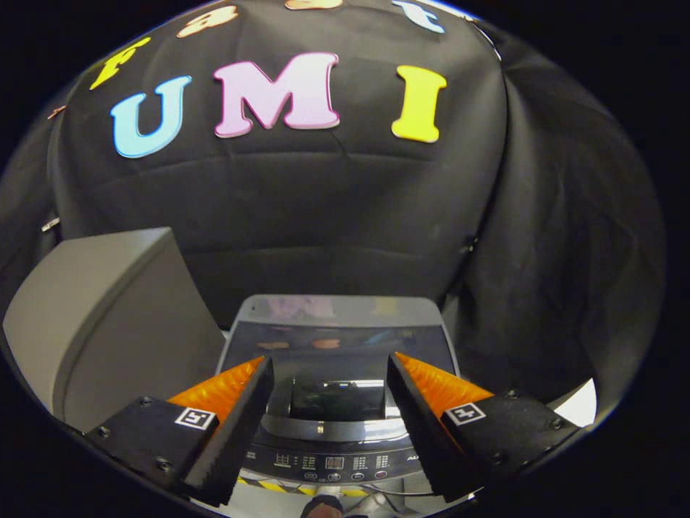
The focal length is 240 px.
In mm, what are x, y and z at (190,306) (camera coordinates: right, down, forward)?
(-215, 74, 271)

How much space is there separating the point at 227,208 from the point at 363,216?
17.01 inches

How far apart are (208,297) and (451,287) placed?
3.498 ft

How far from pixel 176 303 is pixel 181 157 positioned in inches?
22.73

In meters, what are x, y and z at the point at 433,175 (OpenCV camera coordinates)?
(0.287, -0.309, 0.676)

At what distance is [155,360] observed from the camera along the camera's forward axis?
0.568 feet

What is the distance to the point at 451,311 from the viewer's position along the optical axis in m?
1.007

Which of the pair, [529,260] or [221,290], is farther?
[221,290]

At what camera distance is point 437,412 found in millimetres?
75

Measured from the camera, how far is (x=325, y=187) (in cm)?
66.8

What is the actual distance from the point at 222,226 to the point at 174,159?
1.033 ft

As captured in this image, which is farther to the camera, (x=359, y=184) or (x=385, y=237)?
(x=385, y=237)

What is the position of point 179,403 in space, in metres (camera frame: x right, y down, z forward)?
(-0.074, 0.075, 0.067)

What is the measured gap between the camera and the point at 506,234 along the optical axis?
693 mm

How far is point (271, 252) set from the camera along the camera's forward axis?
0.776 metres

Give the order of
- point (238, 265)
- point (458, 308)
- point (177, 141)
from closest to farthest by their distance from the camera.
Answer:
point (177, 141) < point (238, 265) < point (458, 308)

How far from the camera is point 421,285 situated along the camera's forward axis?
96.0cm

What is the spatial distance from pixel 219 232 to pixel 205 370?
0.559 metres

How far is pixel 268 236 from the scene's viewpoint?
2.417ft

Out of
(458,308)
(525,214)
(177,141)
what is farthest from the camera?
(458,308)

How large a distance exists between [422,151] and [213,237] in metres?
0.748

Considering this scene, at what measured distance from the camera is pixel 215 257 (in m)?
0.751
